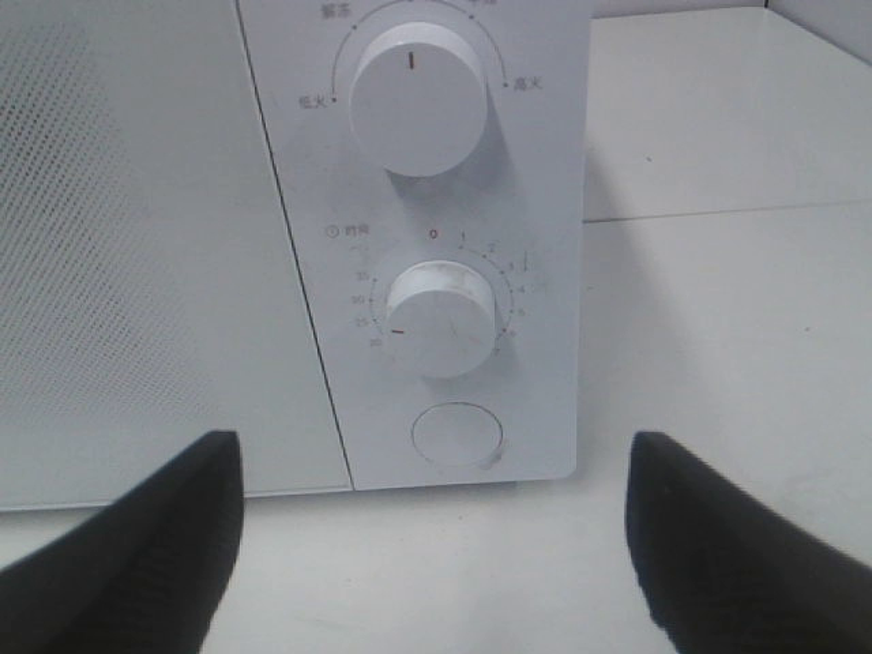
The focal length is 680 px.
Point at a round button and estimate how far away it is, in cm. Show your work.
Location: (453, 435)
Endpoints: (413, 434), (502, 434)
Size in pixels = 502 - 413 = 89 px
Physical size ≈ 3.5 cm
Depth = focal length × physical size / size in pixels = 680 × 3.5 / 89 = 26.7 cm
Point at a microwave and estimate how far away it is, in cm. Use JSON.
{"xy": [292, 217], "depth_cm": 21.6}
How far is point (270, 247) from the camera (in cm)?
22.3
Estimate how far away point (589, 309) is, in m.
0.41
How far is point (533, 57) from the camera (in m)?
0.19
